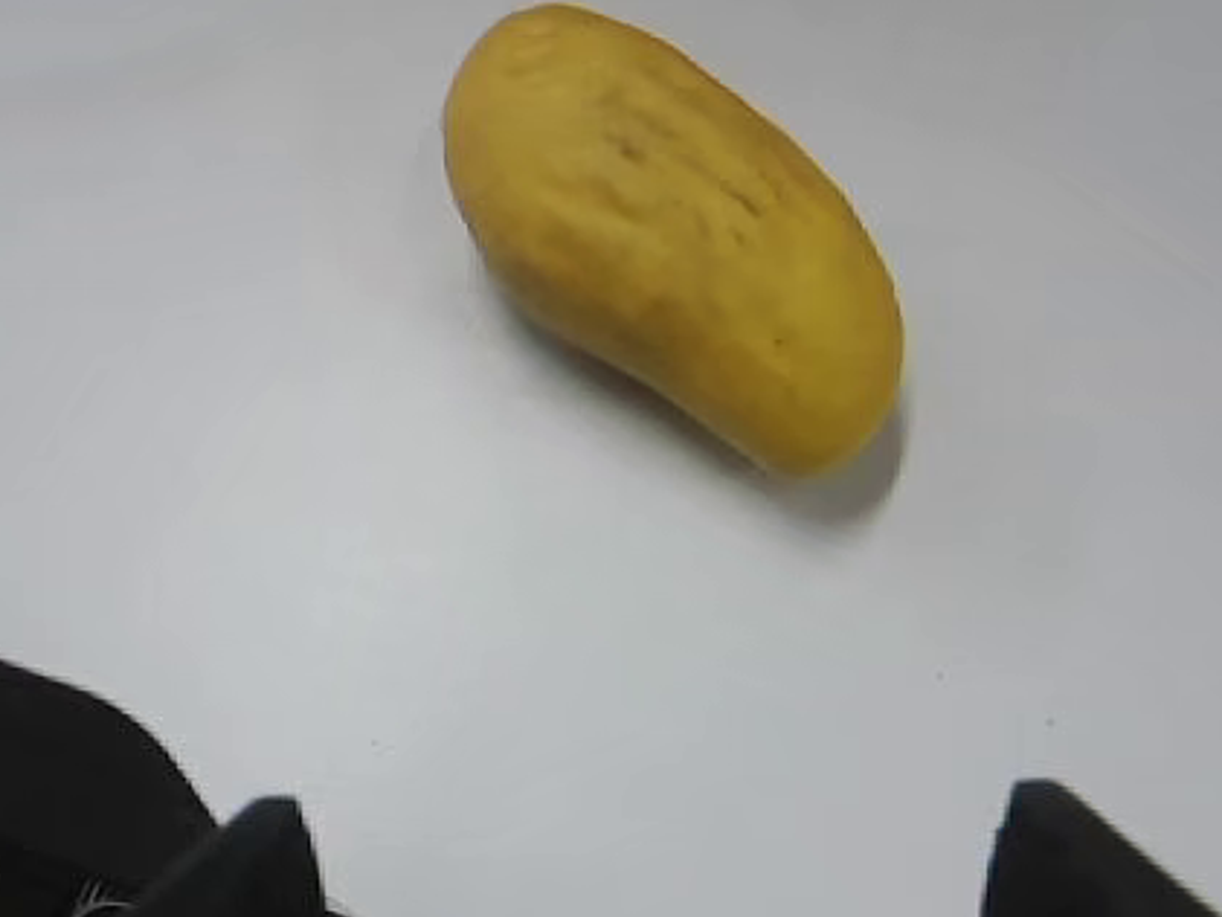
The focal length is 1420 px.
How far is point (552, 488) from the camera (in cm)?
30.8
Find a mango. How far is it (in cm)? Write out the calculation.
Location: (674, 230)
Edge pixels: (456, 73), (896, 410)
Span in the image = √((896 − 456)² + (410 − 73)²) = 554 px
Real span ≈ 11.1 cm
Distance from the camera = focal length × real span / span in the image = 1420 × 11.1 / 554 = 28.5 cm
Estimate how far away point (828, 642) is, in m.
0.30
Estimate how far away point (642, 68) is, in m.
0.28
